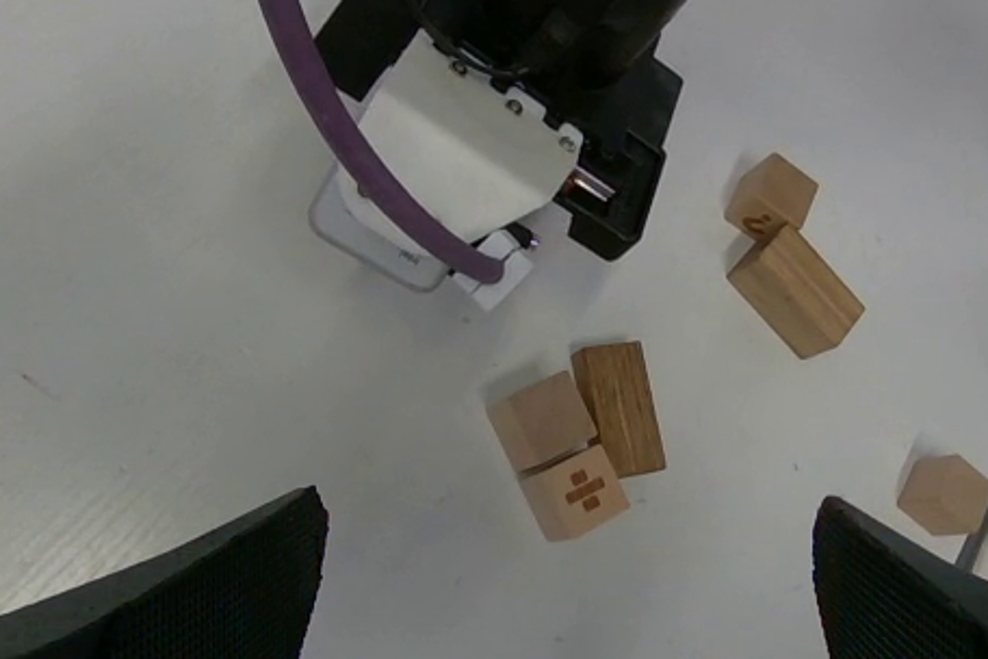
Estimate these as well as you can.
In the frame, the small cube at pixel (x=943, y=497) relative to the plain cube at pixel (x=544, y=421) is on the right.
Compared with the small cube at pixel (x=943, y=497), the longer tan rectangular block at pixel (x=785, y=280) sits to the left in the photo.
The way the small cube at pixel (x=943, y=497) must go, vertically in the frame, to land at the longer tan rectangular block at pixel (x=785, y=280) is up.
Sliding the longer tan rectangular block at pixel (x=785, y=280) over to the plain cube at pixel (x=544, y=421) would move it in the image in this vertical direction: down.
